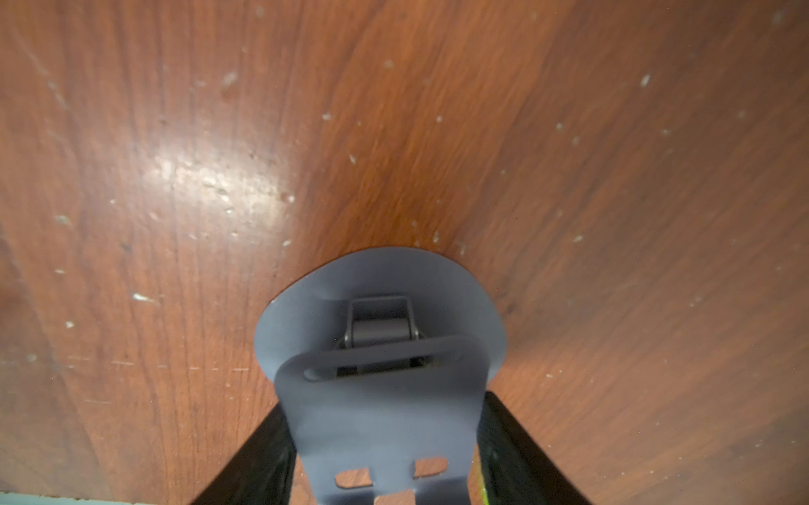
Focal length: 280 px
Relative to where the jaws point in the wrist view, the grey-purple phone stand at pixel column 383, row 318 is 3.4 centimetres up.
The arm's lateral step to align the jaws with the grey-purple phone stand is 0.3 centimetres to the left.
